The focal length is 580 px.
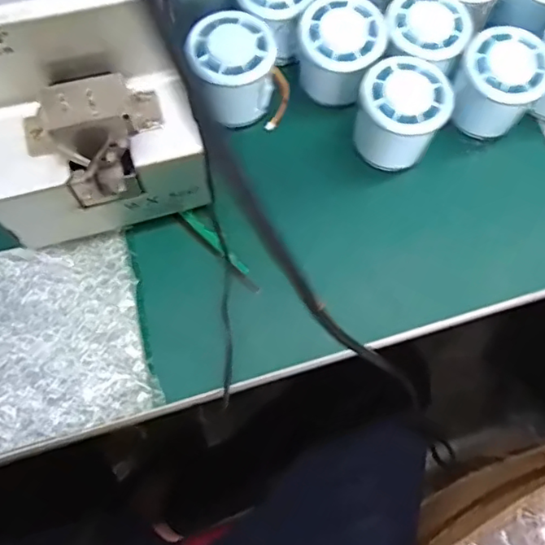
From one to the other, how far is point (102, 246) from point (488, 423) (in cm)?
85.7

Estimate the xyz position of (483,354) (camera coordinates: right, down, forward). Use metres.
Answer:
(0.378, 0.143, 1.033)

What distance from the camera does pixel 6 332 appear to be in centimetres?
36.4

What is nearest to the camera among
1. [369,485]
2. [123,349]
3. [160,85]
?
[160,85]

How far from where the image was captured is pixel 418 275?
0.443 meters

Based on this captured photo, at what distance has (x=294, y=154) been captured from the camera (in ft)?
1.381

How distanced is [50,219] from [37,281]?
47 mm

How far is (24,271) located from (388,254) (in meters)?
0.255

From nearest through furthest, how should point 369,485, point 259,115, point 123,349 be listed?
point 123,349 < point 259,115 < point 369,485

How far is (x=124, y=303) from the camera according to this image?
1.228ft

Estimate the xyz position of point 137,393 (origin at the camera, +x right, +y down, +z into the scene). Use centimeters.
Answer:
(-8.1, 7.2, 35.8)

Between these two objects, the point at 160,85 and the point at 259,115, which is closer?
the point at 160,85

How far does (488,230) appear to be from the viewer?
0.436 metres

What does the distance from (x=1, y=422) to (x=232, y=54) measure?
262 mm

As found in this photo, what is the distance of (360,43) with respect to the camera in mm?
372

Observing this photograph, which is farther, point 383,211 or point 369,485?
point 369,485

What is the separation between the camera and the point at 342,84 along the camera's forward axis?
387 mm

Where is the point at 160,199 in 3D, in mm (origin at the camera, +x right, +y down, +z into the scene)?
(-69, -46, 362)

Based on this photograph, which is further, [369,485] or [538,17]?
[369,485]

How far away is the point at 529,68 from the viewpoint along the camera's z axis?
36.5 centimetres

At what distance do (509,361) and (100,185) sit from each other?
0.864 meters

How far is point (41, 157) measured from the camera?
31.4 cm

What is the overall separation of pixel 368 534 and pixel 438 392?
61.0cm
